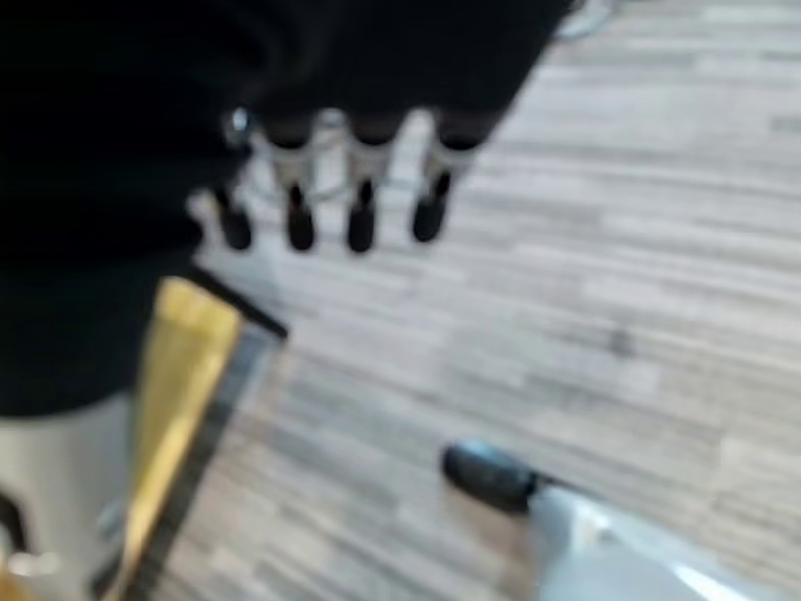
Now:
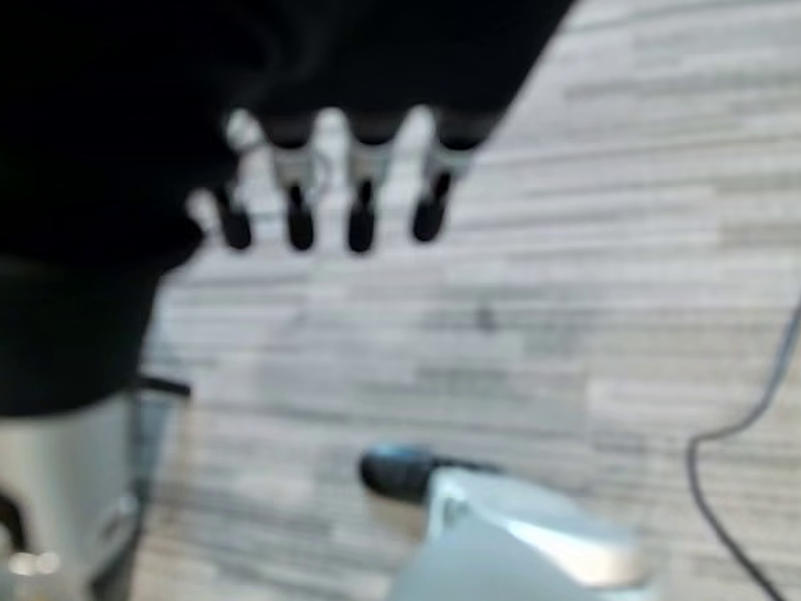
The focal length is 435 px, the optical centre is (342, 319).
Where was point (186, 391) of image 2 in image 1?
[283, 333]
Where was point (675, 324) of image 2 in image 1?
out of view
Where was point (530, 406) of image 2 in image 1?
[650, 445]
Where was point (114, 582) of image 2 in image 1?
[178, 489]
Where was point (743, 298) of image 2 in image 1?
out of view
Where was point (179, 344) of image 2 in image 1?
[285, 288]
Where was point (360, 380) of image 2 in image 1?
[463, 369]
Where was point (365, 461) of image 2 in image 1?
[451, 451]
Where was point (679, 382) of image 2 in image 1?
out of view
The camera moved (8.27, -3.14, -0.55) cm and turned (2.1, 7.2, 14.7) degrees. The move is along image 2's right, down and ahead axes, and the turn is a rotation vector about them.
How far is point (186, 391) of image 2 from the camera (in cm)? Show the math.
Match in image 1: (283, 333)
Lens distortion: small
Without the rotation = (283, 333) rotated by (-2.1, -7.2, -14.7) degrees = (234, 371)
Disparity in x = 234 - 186 = 48 px
Pixels from centre = 234 - 342 = -108 px
Depth = (focal length * move right - pixels from centre * move ahead) / disparity = (435 * 8.27 - (-108) * (-0.55)) / 48 = (3597.45 - 59.4) / 48 = 3538.05 / 48 = 73.7 cm
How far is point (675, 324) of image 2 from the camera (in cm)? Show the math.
Match in image 1: out of view, so can't triangulate
Estimated depth ≈ 53.2 cm
